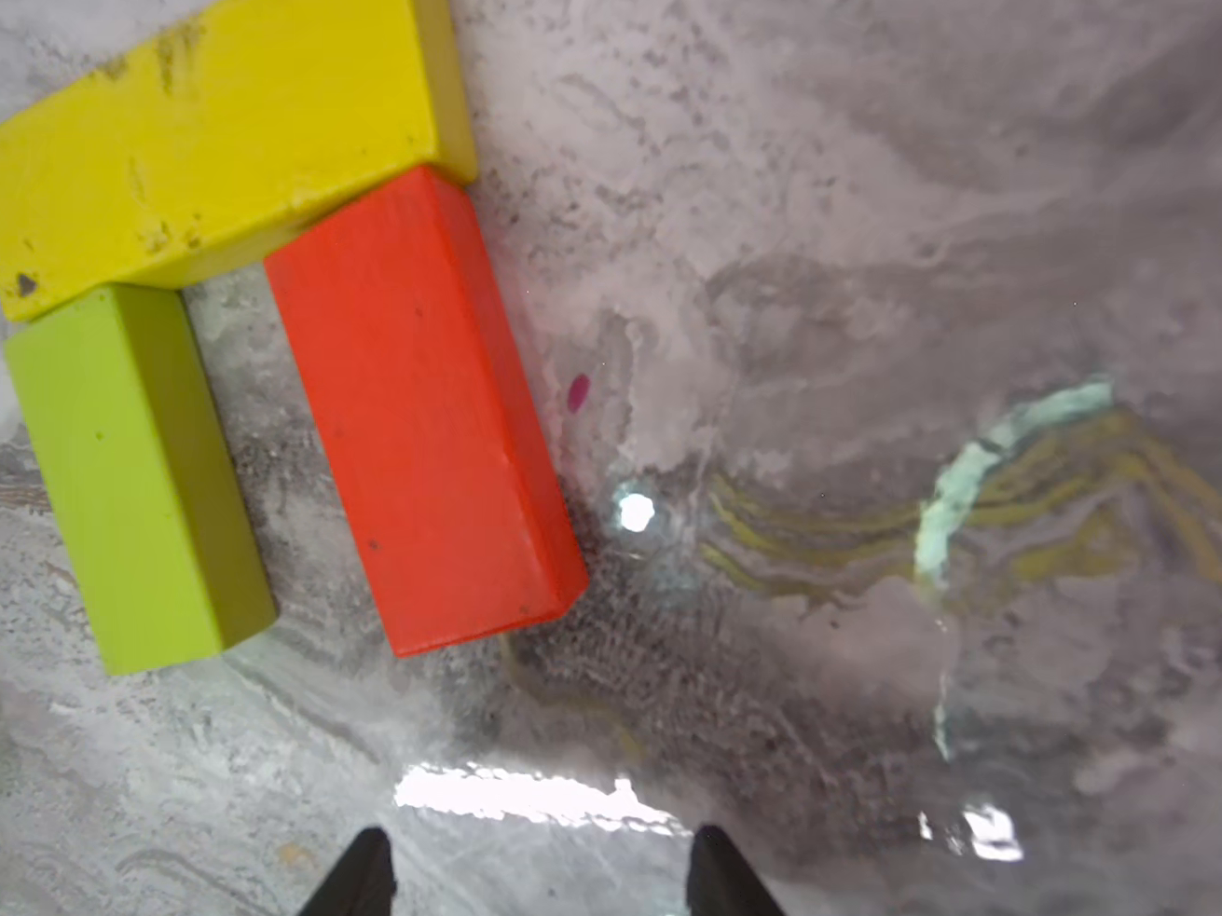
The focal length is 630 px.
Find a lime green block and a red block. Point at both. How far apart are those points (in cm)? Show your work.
Lime green block: at (106, 369), depth ≈ 10.5 cm
Red block: at (386, 292), depth ≈ 8.6 cm
Gap across the image ≈ 5.2 cm
Depth gap = 10.5 − 8.6 = 1.9 cm
Straight-line distance = √(gap across the image² + depth gap²) = √(5.2² + 1.9²) = 5.5 cm
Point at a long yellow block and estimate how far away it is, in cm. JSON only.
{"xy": [293, 97], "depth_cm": 8.6}
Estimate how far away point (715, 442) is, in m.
0.090
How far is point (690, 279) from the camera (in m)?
0.088
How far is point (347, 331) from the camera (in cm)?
8.9
